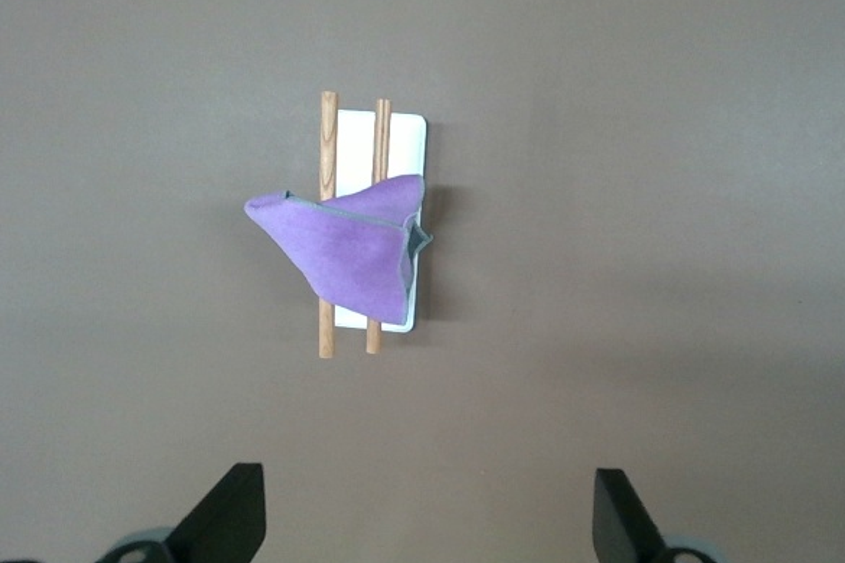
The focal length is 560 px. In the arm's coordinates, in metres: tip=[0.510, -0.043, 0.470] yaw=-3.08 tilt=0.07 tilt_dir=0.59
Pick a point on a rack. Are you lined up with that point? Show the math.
Rack: at (382, 145)
Going straight down, the gripper lands at: (484, 290)
Gap right in the image ≈ -0.090 m
Gap up in the image ≈ 0.150 m
Image right, in the arm's axes = (cos(yaw), sin(yaw)) = (cos(-3.08), sin(-3.08)) = (-0.998, -0.062)
Image up, in the arm's axes = (-sin(yaw), cos(yaw)) = (0.062, -0.998)
Move = gap right * image right + gap up * image up = -0.090 * (-0.998, -0.062) + 0.150 * (0.062, -0.998) = (0.099, -0.144) m
Target = tip + move = (0.510, -0.043) + (0.099, -0.144) = (0.609, -0.187) m
Length of the move = sqrt(0.099^2 + (-0.144)^2) = 0.175 m
Lined up (within 0.02 m)? 0.175 >= 0.02, so no
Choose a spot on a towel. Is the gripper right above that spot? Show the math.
Towel: at (347, 246)
Going straight down, the gripper lands at: (484, 290)
Gap right in the image ≈ -0.118 m
Gap up in the image ≈ 0.058 m
Image right, in the arm's axes = (cos(yaw), sin(yaw)) = (cos(-3.08), sin(-3.08)) = (-0.998, -0.062)
Image up, in the arm's axes = (-sin(yaw), cos(yaw)) = (0.062, -0.998)
Move = gap right * image right + gap up * image up = -0.118 * (-0.998, -0.062) + 0.058 * (0.062, -0.998) = (0.121, -0.051) m
Target = tip + move = (0.510, -0.043) + (0.121, -0.051) = (0.631, -0.094) m
Length of the move = sqrt(0.121^2 + (-0.051)^2) = 0.131 m
Lined up (within 0.02 m)? 0.131 >= 0.02, so no
